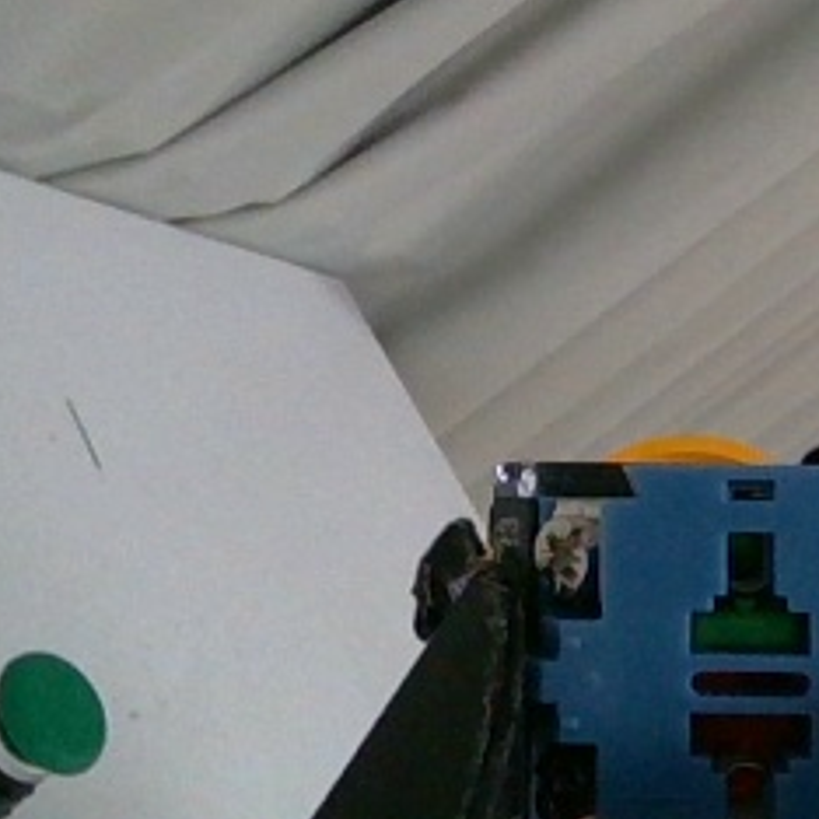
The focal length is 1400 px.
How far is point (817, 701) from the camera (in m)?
0.093
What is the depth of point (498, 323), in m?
1.033
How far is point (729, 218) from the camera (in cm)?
107.8
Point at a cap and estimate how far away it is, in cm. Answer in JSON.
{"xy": [47, 701], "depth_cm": 39.0}
